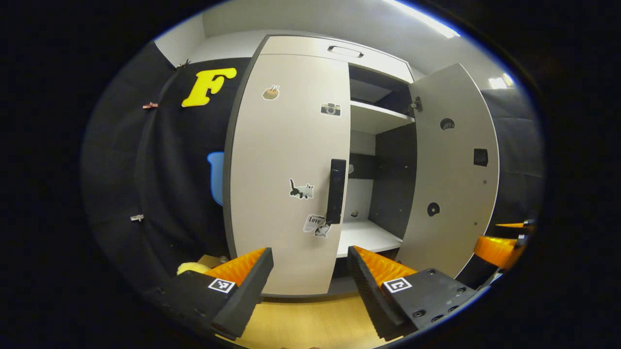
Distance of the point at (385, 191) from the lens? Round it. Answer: 22 in, roughly.
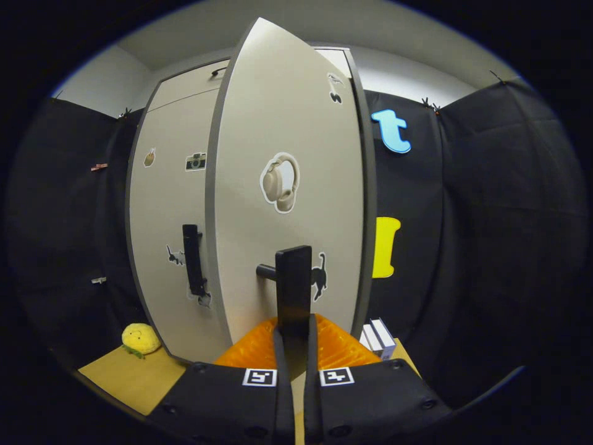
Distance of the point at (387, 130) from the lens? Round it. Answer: 25 in, roughly.
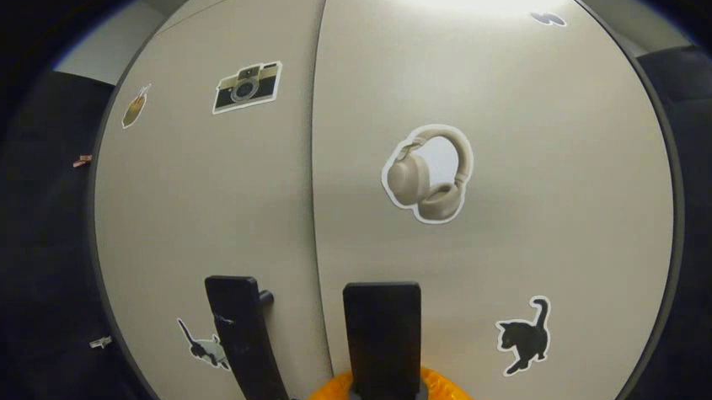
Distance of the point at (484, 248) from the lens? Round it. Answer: 5 in, roughly.
